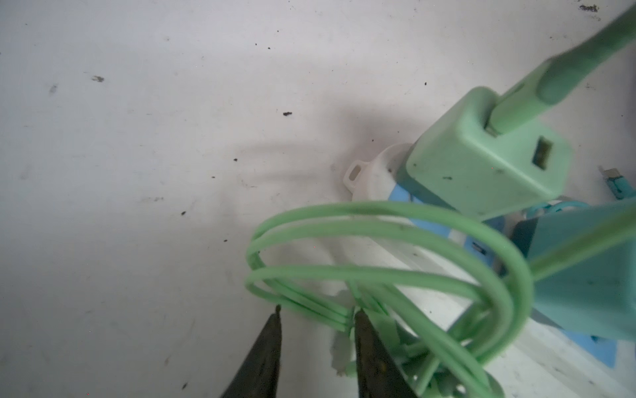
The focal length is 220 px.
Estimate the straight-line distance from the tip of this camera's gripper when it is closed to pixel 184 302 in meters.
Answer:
0.07

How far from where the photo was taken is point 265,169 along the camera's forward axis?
136 millimetres

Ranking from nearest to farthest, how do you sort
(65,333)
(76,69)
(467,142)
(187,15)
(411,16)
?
(467,142) < (65,333) < (76,69) < (187,15) < (411,16)

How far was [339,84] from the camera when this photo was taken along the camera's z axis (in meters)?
0.16

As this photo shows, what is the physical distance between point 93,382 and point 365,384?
11.8 cm

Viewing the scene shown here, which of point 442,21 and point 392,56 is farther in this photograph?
point 442,21

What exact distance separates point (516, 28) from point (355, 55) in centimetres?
17.2

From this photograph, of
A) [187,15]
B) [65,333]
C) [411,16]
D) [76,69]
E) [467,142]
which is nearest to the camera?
[467,142]

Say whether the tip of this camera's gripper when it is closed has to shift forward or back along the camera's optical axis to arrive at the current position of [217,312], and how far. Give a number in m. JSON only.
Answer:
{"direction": "forward", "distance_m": 0.018}

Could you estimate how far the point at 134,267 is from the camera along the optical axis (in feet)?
0.37

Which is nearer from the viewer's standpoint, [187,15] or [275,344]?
[275,344]

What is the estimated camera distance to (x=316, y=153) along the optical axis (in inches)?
5.67

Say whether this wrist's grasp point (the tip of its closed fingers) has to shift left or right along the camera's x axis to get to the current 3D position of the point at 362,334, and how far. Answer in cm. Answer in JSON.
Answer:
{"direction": "right", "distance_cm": 1.7}

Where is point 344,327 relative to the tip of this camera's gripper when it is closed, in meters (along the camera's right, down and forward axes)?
(0.015, 0.014, 0.022)

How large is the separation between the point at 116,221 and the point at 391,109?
0.18 meters

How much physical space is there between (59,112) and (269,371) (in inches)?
6.98

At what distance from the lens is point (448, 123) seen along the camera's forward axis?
80 mm

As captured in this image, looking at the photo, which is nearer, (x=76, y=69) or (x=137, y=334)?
(x=137, y=334)

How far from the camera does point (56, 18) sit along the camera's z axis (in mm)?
150

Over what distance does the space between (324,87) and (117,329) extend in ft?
0.57

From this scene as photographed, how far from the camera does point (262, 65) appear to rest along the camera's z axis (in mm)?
159

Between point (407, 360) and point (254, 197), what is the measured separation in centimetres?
10.2

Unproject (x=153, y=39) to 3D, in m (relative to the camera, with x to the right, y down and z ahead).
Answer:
(-0.113, -0.100, 0.155)

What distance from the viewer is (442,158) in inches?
3.28

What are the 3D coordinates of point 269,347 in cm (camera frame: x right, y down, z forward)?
(-1.6, 4.7, 7.3)

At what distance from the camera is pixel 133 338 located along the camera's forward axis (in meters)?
0.10

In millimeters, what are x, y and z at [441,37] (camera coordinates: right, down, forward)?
(108, -126, 193)
